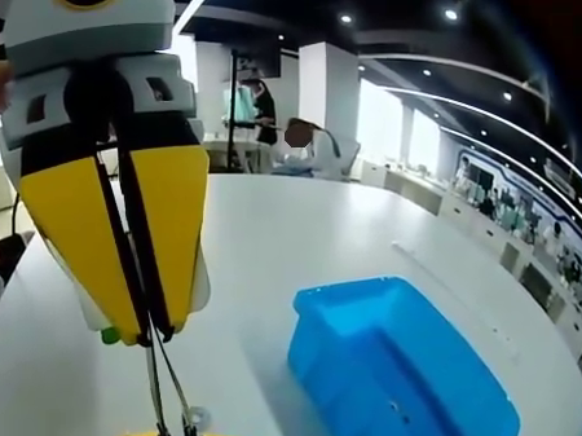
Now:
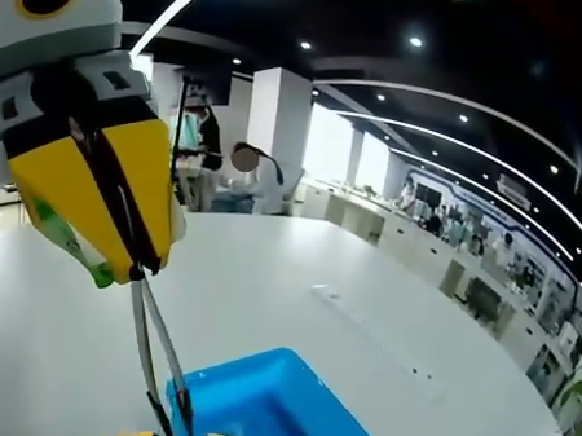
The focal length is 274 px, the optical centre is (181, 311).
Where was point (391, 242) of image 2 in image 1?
[450, 220]
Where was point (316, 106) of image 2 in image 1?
[363, 82]
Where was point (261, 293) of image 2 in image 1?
[347, 241]
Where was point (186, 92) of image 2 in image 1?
[237, 66]
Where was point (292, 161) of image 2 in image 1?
[346, 136]
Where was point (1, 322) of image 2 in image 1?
hidden
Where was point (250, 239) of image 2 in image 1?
[323, 198]
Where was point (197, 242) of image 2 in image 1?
[273, 196]
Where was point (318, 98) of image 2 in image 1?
[365, 74]
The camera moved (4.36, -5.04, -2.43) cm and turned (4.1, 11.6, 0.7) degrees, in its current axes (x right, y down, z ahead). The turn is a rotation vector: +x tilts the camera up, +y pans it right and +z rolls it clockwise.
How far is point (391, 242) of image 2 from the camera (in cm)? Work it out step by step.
In image 1: (450, 220)
Lens distortion: too large to triangulate
Depth ≈ 189.1 cm
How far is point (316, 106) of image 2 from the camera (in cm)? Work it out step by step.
In image 1: (363, 82)
Lens distortion: too large to triangulate
Depth ≈ 312.9 cm
